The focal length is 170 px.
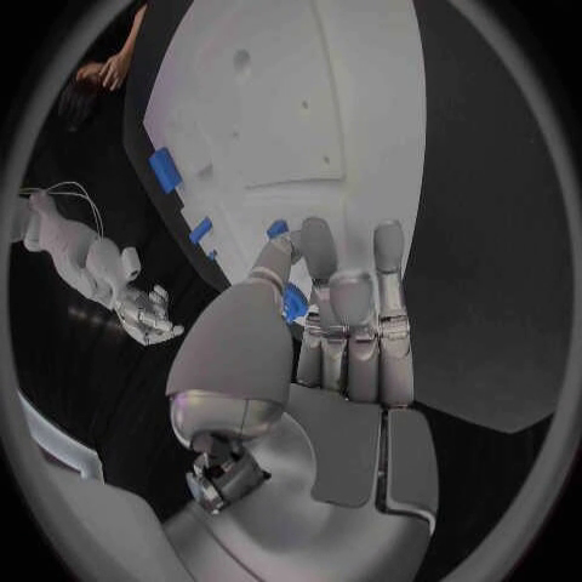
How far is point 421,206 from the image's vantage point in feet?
0.28

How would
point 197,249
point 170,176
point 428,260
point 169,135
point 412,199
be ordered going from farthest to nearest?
1. point 197,249
2. point 170,176
3. point 169,135
4. point 428,260
5. point 412,199

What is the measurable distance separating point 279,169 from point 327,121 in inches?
1.98

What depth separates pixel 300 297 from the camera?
0.22m

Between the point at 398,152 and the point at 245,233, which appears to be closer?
the point at 398,152

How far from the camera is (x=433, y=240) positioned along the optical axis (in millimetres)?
94

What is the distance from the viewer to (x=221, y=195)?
0.19 m

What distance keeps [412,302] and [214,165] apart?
25.4 centimetres

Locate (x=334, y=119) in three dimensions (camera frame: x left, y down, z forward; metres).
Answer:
(-0.023, -0.079, 0.072)

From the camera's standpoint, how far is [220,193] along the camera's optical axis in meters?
0.19

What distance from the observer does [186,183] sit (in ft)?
0.72

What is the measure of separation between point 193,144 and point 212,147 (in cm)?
3.3

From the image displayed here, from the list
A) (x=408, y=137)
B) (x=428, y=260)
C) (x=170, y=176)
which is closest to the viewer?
(x=408, y=137)

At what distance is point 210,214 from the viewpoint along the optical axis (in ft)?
0.72

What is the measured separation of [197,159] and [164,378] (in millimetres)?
1319

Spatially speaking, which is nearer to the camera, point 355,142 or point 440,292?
point 355,142

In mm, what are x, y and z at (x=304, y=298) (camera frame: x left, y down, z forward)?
(-16, 8, 224)

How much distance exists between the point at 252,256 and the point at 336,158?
181 mm

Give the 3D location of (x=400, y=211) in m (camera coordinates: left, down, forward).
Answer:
(-0.074, -0.044, 0.093)

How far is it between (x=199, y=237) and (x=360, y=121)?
0.766 feet

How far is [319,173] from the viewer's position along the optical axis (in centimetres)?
10.1

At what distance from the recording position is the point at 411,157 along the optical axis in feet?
0.22

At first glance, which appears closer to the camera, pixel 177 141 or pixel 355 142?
pixel 355 142
